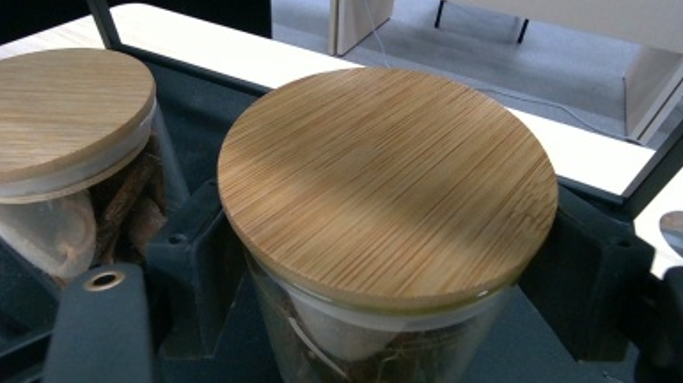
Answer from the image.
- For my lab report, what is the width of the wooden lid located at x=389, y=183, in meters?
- 0.059m
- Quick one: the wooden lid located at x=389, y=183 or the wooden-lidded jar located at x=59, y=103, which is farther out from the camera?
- The wooden-lidded jar
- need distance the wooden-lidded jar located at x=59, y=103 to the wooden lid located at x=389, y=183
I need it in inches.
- 4.3in
